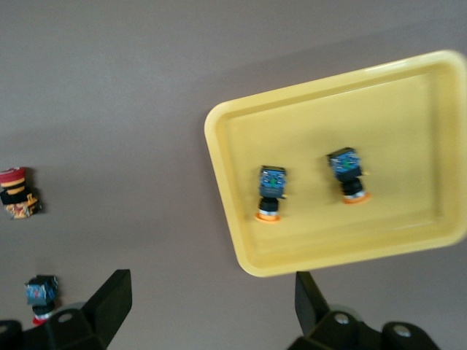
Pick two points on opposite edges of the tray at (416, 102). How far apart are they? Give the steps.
Actual size ~ 26.7 cm
Opposite edges: (330, 76), (373, 258)
Apparent size = sqrt((373 - 330)**2 + (258 - 76)**2) = 187 px
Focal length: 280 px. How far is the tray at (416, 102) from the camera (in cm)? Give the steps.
Distance from the camera = focal length * actual size / apparent size = 280 * 26.7 / 187 = 40.0 cm
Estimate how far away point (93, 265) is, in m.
0.48
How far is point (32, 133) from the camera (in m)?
0.42
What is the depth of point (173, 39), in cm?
37.6
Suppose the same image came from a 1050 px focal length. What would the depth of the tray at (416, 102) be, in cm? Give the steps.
Distance from the camera = focal length * actual size / apparent size = 1050 * 26.7 / 187 = 149.9 cm
